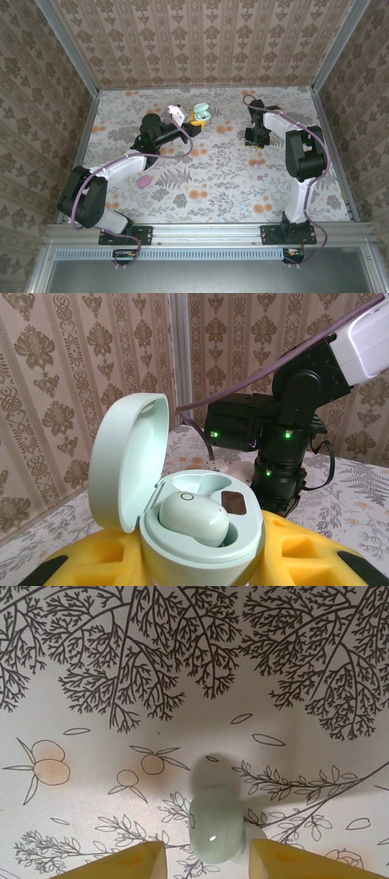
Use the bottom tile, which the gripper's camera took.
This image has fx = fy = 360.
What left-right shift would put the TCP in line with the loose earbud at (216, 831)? Right 0.1 inches.
